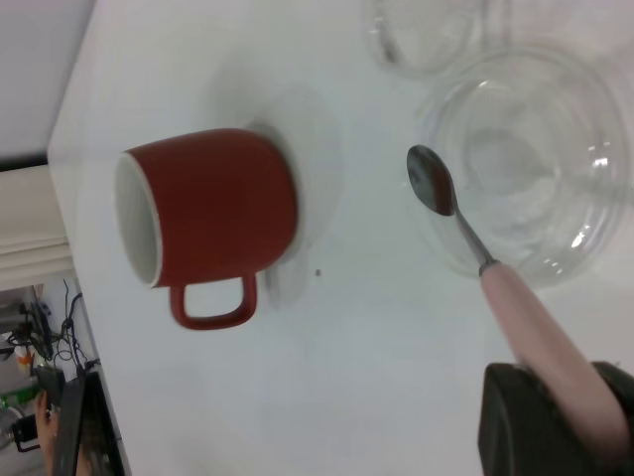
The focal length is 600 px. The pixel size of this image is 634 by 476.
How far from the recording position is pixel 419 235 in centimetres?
28.0

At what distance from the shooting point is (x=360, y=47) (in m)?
0.29

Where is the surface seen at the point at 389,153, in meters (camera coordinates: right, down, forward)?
(0.034, -0.040, 0.286)

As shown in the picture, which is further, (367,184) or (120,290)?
(120,290)

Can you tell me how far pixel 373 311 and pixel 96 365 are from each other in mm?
1116

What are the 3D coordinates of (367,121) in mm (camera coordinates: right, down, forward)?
(25, -57, 295)

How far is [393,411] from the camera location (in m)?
0.32

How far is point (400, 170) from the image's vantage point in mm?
282

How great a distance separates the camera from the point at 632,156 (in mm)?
194

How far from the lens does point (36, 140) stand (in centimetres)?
86.0

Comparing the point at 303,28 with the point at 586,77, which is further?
the point at 303,28

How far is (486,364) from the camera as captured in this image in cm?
26.1

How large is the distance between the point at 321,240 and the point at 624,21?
0.641ft

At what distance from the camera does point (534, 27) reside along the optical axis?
21.4 cm

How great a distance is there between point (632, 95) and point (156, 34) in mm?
391

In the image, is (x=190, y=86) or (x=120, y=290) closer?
(x=190, y=86)

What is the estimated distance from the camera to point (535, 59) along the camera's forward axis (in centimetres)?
21.6

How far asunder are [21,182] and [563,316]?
33.31 inches

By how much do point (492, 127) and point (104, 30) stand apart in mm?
474

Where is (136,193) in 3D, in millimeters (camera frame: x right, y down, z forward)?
(-106, -26, 357)

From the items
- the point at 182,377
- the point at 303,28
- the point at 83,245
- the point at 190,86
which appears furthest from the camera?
the point at 83,245

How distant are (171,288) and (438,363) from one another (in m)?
0.16

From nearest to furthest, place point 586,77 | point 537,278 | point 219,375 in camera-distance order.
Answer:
1. point 586,77
2. point 537,278
3. point 219,375
